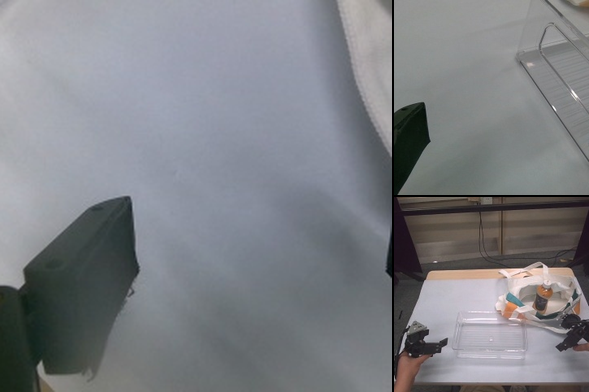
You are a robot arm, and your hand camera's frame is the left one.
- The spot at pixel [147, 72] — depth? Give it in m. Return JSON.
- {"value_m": 0.146}
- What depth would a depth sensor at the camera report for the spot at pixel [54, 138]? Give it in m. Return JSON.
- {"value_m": 0.157}
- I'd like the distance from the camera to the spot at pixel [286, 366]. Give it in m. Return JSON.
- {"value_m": 0.147}
